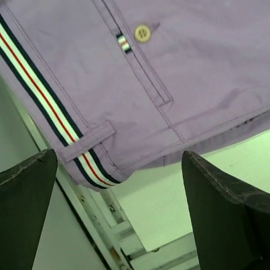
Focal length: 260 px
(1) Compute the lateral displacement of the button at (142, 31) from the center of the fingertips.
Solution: 1.7cm to the right
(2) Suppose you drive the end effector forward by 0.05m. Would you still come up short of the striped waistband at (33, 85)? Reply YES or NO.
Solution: YES
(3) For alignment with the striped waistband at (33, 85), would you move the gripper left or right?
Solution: Left
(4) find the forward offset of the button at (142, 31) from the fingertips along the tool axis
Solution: 12.1cm
